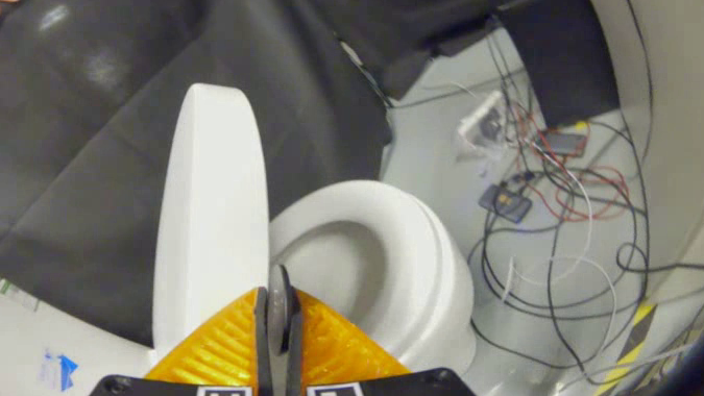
Need depth of the surface at (77, 287) from the camera. Measure in m. A rough figure will do. Format: JSON
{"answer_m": 0.51}
What's the z-distance of the surface at (373, 64) from the camera? Measure in m. A rough figure will do. Format: JSON
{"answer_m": 1.09}
The surface at (11, 237) is how far from the camera? Measure in m. A rough figure will do. Format: JSON
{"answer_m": 0.40}
Distance from camera to the surface at (526, 318): does it exceed 1 metre? Format: JSON
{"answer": false}
Looking at this photo, what's the depth of the surface at (3, 125)? Measure in m. A rough figure will do. Format: JSON
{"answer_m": 0.36}
